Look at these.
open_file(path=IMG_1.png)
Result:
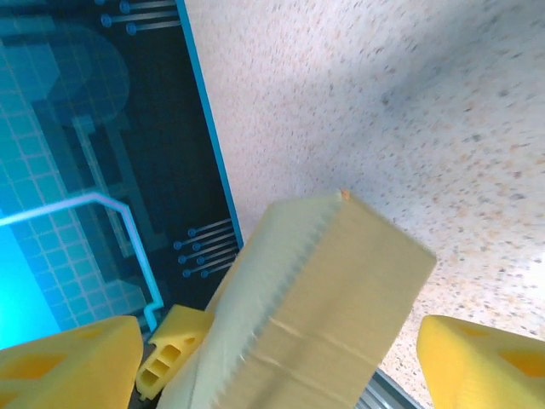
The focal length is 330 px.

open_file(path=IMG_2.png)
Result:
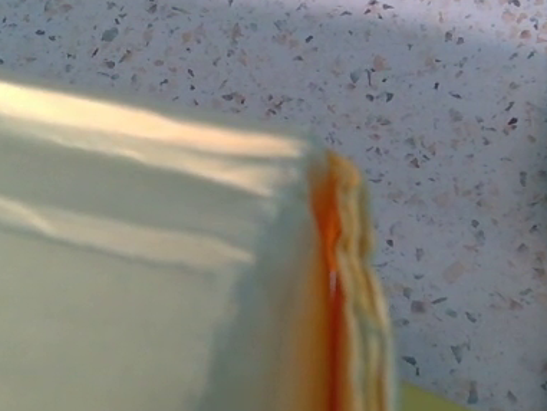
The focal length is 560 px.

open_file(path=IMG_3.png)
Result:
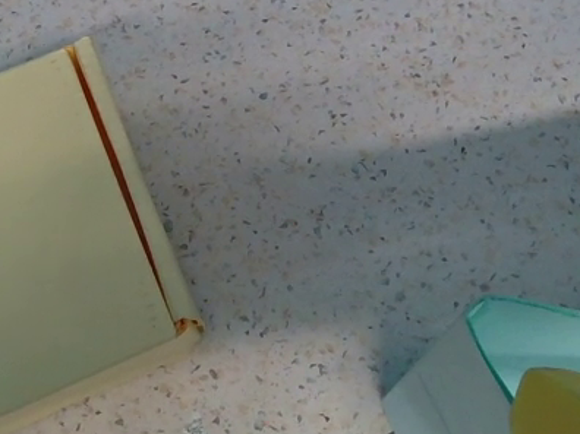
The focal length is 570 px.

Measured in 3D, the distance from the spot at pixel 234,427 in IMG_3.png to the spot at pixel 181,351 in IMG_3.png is 3.1 cm.
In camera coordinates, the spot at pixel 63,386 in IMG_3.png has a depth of 15.1 cm.
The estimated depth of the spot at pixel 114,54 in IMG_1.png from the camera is 63.1 cm.
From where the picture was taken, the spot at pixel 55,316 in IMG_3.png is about 15.5 cm away.
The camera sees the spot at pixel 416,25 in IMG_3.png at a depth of 23.0 cm.
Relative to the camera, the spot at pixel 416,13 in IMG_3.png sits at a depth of 23.2 cm.
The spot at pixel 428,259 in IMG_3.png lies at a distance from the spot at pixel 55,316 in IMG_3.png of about 12.6 cm.
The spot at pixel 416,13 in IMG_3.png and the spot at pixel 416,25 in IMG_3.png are 0.5 cm apart.
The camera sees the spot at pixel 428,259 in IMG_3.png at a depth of 20.8 cm.
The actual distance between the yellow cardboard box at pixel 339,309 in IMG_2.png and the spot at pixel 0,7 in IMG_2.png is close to 13.8 cm.
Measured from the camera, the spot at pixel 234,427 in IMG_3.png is 19.1 cm away.
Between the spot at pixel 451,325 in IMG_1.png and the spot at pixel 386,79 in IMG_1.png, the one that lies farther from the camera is the spot at pixel 386,79 in IMG_1.png.
